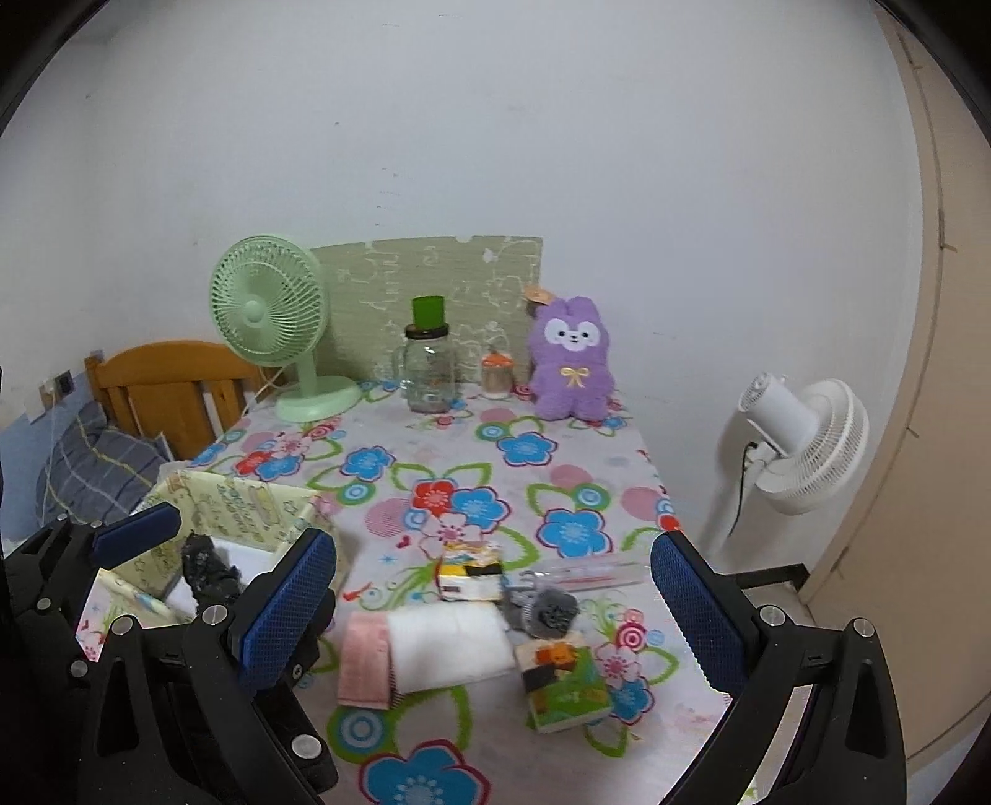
Input: Hey, could you tell me where the purple plush rabbit sits relative to the gripper camera? Give me x, y, z in centimetres, with the axes defined as x forward, y right, z up.
Output: [60.0, 12.4, 13.7]
